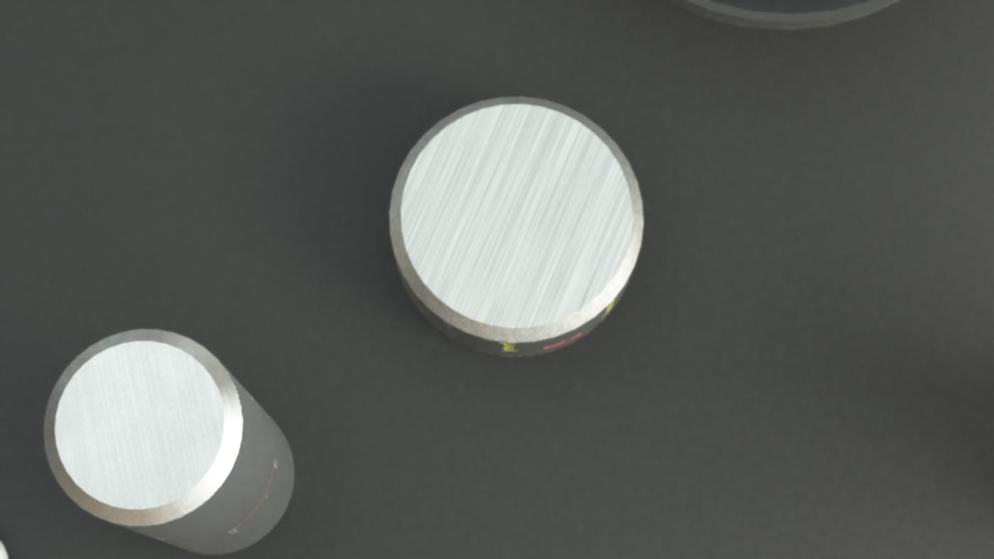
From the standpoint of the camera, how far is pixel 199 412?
1.494ft

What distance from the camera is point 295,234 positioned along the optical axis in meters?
0.604

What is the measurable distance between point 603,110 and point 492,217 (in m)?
0.072

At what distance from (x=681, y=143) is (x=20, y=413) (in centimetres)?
24.9

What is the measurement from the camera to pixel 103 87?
0.615 meters

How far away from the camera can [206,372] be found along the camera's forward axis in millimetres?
458

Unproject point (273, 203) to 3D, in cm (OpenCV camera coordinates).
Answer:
(-7.9, -2.7, 60.6)

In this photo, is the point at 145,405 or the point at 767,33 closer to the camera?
the point at 145,405

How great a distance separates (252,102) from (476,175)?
0.095 m

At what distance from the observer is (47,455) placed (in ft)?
1.497

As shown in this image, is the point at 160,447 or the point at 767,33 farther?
the point at 767,33

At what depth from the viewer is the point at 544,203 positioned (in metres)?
0.571

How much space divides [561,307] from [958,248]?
0.488 ft

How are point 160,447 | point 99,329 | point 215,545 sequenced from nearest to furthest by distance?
point 160,447, point 215,545, point 99,329

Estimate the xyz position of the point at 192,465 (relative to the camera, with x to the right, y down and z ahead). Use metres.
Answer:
(-0.080, 0.049, 0.452)

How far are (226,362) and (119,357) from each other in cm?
13.6

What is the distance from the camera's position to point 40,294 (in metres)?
0.599

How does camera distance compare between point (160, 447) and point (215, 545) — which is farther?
point (215, 545)

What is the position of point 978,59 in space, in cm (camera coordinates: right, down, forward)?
(17.4, -8.0, 61.9)

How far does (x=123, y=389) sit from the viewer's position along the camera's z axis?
1.498 ft

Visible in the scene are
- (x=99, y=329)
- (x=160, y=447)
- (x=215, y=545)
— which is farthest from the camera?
(x=99, y=329)

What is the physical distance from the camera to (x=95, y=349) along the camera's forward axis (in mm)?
461

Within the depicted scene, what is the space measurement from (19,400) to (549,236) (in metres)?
0.191
